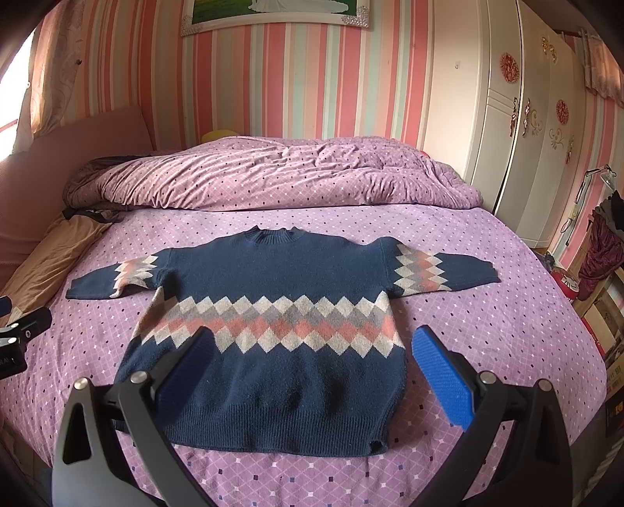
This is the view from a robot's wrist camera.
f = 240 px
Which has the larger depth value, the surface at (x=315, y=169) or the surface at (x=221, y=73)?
The surface at (x=221, y=73).
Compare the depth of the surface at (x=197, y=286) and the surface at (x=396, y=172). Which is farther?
The surface at (x=396, y=172).
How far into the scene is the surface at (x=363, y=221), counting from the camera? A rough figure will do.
Approximately 81 cm.
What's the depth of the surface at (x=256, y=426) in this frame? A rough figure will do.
Approximately 28 cm.
